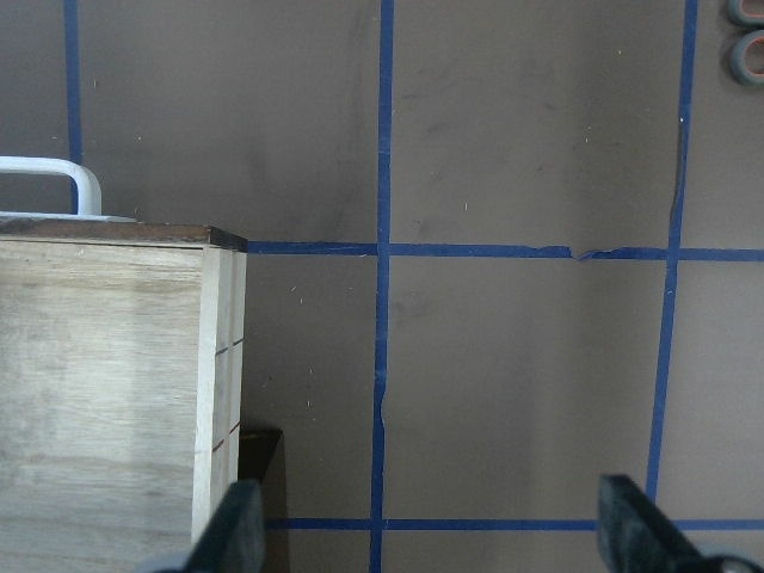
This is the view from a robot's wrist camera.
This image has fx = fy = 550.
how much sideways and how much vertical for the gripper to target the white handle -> Left by 20.1 centimetres / up by 10.9 centimetres.
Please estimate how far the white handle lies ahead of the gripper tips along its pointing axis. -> 14.8 centimetres.
